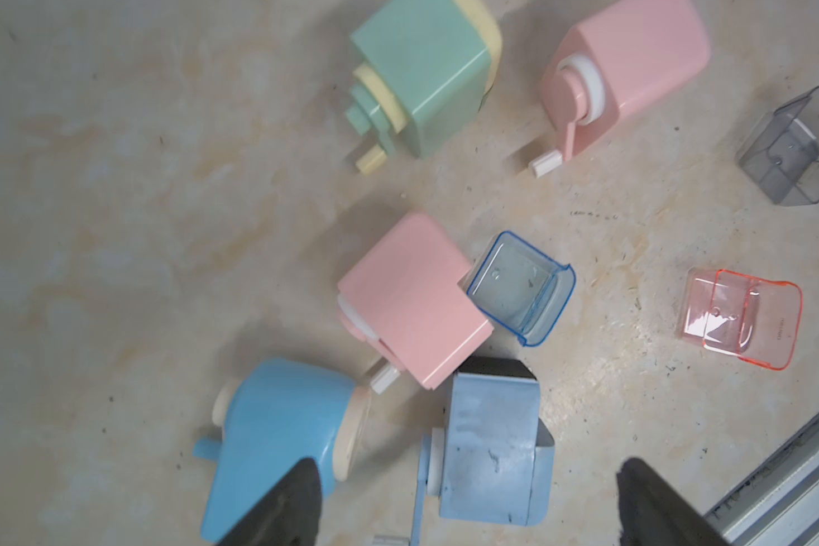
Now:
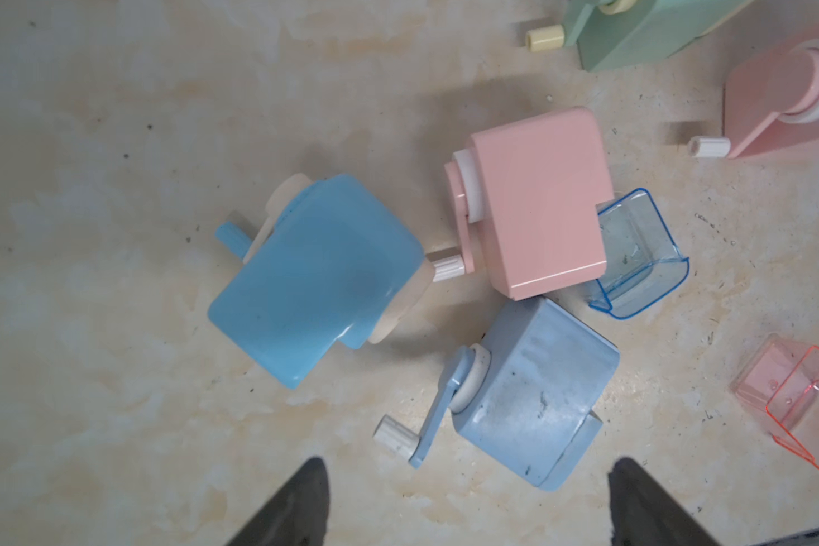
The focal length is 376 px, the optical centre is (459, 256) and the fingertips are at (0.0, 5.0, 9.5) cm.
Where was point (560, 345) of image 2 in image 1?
[485, 405]
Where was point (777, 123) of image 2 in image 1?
[578, 127]
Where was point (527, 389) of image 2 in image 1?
[475, 455]
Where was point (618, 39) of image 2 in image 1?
[417, 141]
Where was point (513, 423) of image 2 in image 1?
[478, 487]
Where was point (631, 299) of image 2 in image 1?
[545, 318]
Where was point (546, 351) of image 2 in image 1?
[476, 416]
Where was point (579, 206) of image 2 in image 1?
[444, 291]
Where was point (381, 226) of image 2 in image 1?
[302, 391]
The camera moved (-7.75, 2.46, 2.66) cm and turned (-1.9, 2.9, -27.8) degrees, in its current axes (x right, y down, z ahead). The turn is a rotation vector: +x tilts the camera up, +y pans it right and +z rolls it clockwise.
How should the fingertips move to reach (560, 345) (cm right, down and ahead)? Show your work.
Same point in image 1: (485, 405)
Lens distortion: small
Without the rotation = (485, 405) rotated by (1.9, -2.9, 27.8) degrees = (398, 382)
Shift in x = 398 - 560 = -162 px
Pixels from centre = 398 - 459 = -61 px
Depth = (focal length · move right - pixels from centre · move ahead) / shift = (376 · (-7.75) - (-61) · 2.66) / (-162) = (-2914 - (-162.26)) / (-162) = -2751.74 / (-162) = 17.0 cm
Right of the camera ≈ 4.6 cm
Down from the camera ≈ 3.7 cm
Offset = (right, down, depth) - fingertips = (4.6, 3.7, 17.0) - (0.0, 5.0, 9.5) = (4.6, -1.3, 7.5) cm
Between the fingers? no
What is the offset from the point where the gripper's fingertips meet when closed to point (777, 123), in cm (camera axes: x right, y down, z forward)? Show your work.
Same point in image 1: (578, 127)
Lens distortion: small
Without the rotation = (578, 127) rotated by (1.9, -2.9, 27.8) degrees = (608, 182)
Shift in x = 608 - 777 = -169 px
Pixels from centre = 608 - 459 = 149 px
Depth = (focal length · move right - pixels from centre · move ahead) / shift = (376 · (-7.75) - 149 · 2.66) / (-169) = (-2914 - 396.34) / (-169) = -3310.34 / (-169) = 19.6 cm
Right of the camera ≈ 16.6 cm
Down from the camera ≈ -6.6 cm
Offset = (right, down, depth) - fingertips = (16.6, -6.6, 19.6) - (0.0, 5.0, 9.5) = (16.6, -11.6, 10.1) cm
Between the fingers? no
